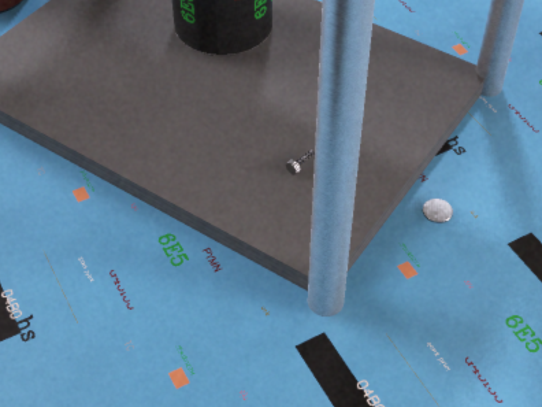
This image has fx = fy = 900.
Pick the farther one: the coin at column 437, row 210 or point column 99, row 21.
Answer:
point column 99, row 21
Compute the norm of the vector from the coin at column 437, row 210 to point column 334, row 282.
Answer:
about 4.4in
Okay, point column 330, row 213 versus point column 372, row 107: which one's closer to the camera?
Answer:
point column 330, row 213
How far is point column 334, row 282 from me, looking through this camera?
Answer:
about 20.0in
